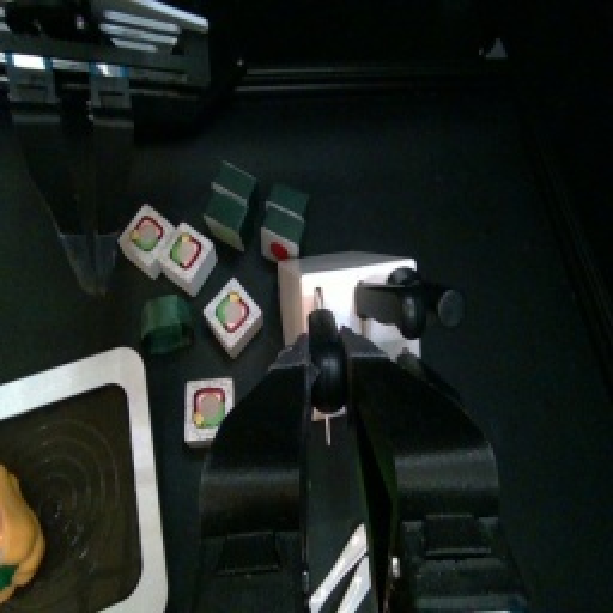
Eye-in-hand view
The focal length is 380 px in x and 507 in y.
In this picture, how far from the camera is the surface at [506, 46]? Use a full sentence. Relative to the camera, the surface at [506, 46] sits at a depth of 48.1 cm.
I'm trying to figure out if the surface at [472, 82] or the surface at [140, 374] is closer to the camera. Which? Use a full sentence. Checking the surface at [472, 82] against the surface at [140, 374], the one with less depth is the surface at [140, 374].
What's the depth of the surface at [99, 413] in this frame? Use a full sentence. The photo places the surface at [99, 413] at a depth of 27.6 cm.
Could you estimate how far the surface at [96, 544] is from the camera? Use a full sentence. The distance from the camera to the surface at [96, 544] comes out to 24.9 cm.
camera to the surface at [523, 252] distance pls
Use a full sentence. In camera coordinates, the surface at [523, 252] has a depth of 39.4 cm.
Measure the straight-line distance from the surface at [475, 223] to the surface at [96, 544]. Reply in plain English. Straight-line distance, the surface at [475, 223] to the surface at [96, 544]: 39.9 cm.
